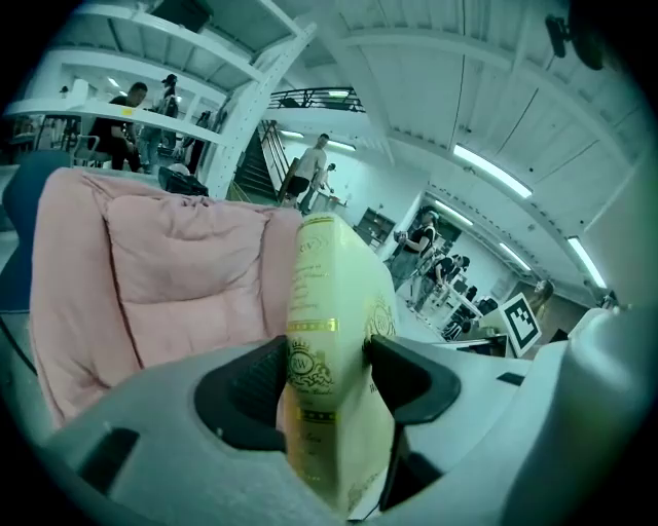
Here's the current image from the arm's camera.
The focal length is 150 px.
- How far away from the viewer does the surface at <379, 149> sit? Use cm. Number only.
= 346.4
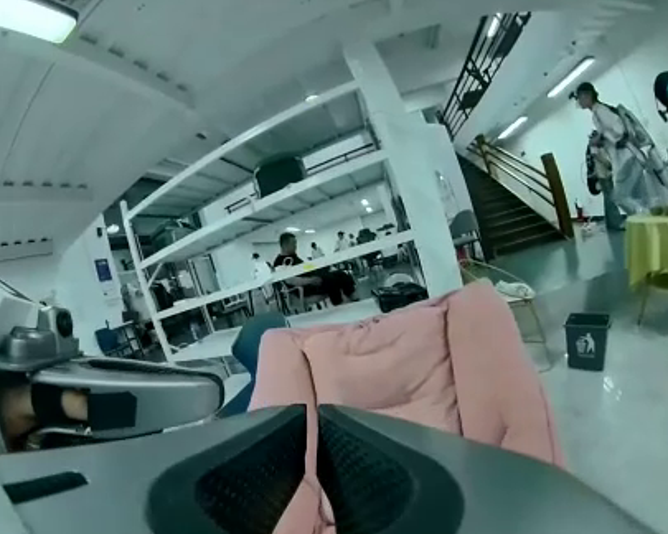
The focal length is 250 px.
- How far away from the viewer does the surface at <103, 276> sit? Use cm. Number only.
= 369.1
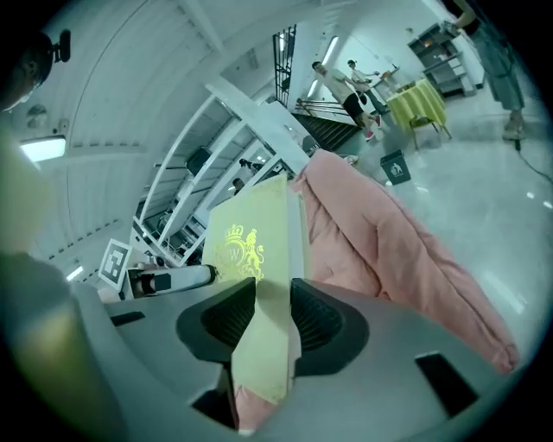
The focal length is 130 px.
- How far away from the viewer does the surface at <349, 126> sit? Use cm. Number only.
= 297.0
